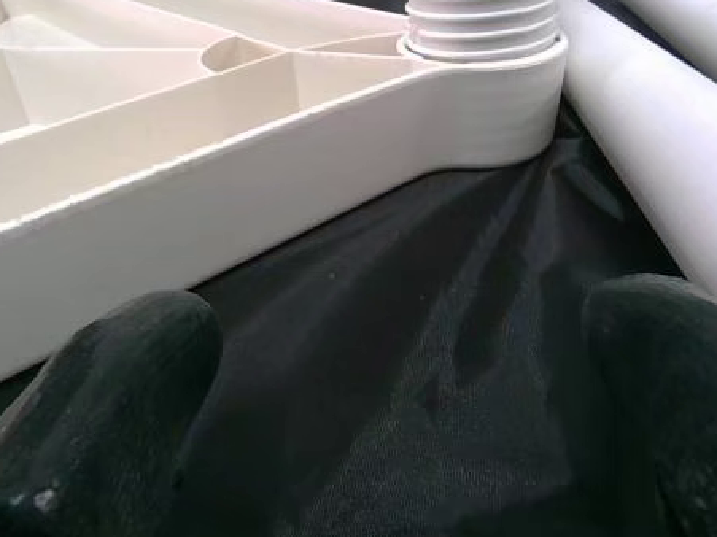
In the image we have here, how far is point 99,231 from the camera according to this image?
0.128 metres

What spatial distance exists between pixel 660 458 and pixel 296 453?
0.057 m

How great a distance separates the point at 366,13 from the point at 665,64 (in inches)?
3.60

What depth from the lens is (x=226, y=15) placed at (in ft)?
0.868

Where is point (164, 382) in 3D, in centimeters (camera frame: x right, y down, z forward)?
(-2.3, 1.4, 7.8)

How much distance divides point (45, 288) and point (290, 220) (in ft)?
0.194

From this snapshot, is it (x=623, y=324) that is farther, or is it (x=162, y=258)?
(x=162, y=258)

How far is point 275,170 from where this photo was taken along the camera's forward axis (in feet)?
0.501

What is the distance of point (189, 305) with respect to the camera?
0.089 m

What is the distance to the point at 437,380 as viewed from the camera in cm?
12.2

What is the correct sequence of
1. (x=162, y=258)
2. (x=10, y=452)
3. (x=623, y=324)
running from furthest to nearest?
(x=162, y=258), (x=623, y=324), (x=10, y=452)

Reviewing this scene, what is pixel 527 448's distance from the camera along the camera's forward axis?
0.108m

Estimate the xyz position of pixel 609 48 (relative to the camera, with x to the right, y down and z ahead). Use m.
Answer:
(0.072, -0.063, 0.183)

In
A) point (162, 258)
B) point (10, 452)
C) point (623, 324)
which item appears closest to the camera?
point (10, 452)

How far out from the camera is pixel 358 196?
17.3 centimetres

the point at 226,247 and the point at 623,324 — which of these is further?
the point at 226,247

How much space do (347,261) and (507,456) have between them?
65 millimetres

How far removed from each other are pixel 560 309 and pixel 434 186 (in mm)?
60

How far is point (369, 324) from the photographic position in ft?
0.448

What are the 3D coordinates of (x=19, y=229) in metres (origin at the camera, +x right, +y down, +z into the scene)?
(-0.061, -0.007, 0.115)

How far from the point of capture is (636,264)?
146 millimetres

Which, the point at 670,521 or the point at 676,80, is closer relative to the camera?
the point at 670,521
